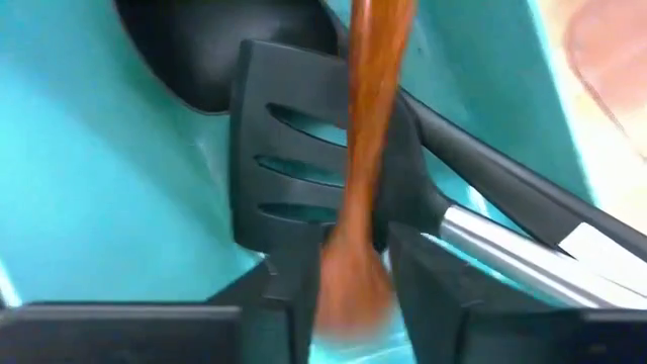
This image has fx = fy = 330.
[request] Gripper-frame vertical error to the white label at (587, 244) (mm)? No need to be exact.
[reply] down: 1
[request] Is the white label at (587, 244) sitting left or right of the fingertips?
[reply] right
